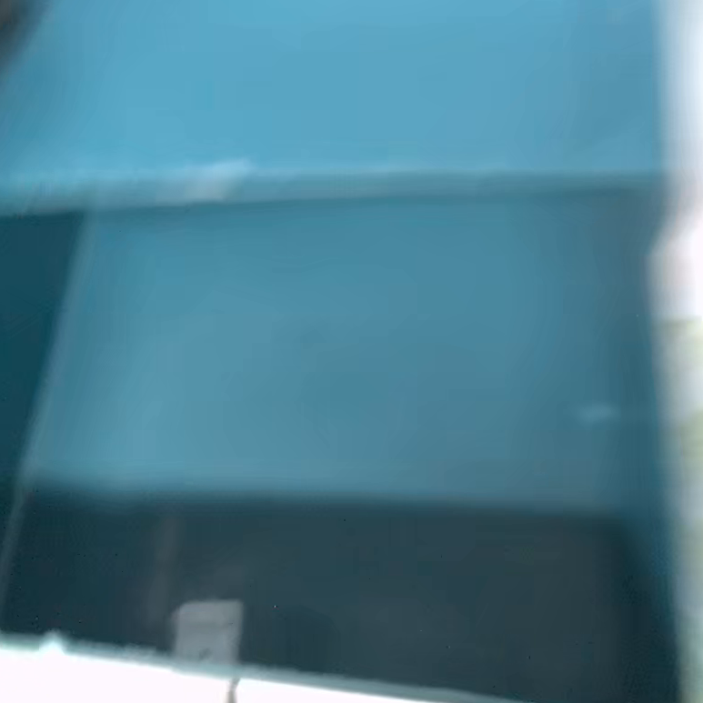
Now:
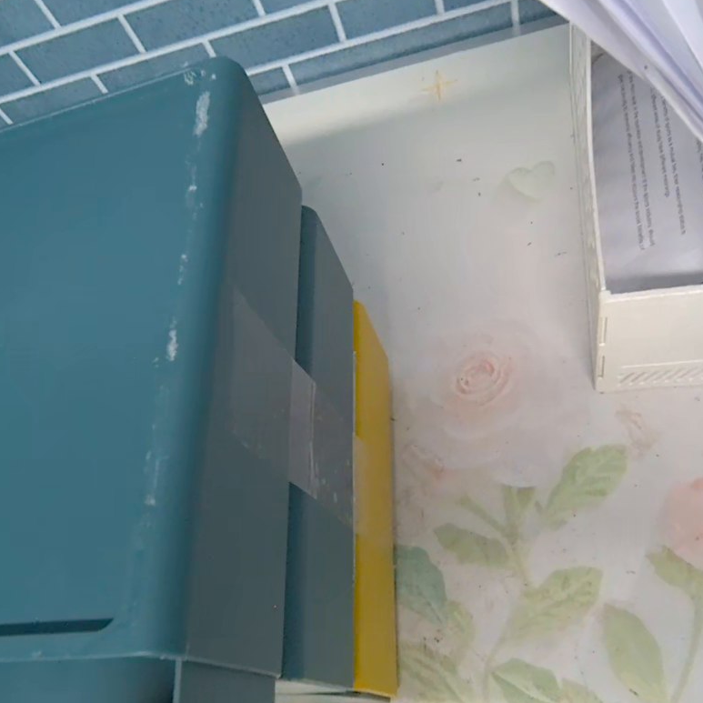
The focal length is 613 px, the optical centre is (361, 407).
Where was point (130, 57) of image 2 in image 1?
out of view
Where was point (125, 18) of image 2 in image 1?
out of view
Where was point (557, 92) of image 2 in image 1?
out of view
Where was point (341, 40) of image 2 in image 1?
out of view
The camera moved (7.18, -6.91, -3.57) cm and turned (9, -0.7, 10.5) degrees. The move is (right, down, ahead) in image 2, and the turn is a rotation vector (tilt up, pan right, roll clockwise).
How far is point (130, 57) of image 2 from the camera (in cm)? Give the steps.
In image 1: out of view, so can't triangulate
Depth by eye ≈ 61.8 cm
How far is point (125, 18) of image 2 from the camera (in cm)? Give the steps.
In image 1: out of view, so can't triangulate
Depth by eye ≈ 58.3 cm
